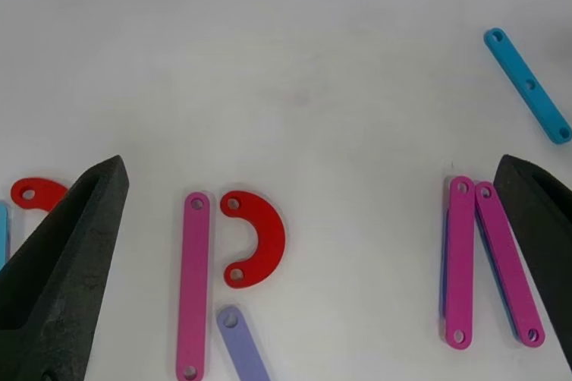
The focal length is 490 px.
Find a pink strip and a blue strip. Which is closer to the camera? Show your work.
Pink strip: at (193, 291), depth ≈ 33.1 cm
Blue strip: at (554, 124), depth ≈ 41.9 cm
Compare the depths: 33.1 < 41.9
Answer: pink strip
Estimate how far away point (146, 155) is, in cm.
35.4
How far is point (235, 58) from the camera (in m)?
0.386
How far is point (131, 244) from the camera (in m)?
0.336
